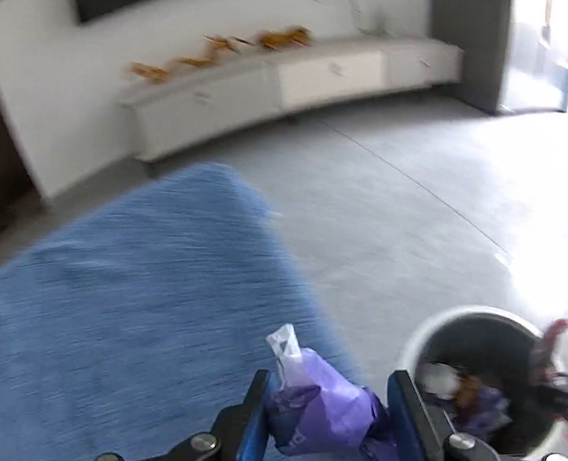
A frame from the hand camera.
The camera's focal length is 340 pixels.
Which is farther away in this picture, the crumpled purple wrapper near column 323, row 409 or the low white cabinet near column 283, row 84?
the low white cabinet
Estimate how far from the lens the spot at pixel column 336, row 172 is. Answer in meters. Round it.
about 1.23 m
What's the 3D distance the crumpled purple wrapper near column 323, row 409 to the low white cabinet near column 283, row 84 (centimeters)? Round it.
about 150 cm
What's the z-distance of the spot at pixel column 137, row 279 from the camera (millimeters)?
about 268 mm
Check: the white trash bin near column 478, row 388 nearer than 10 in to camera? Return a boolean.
false
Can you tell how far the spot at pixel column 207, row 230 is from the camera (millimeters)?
about 301 mm
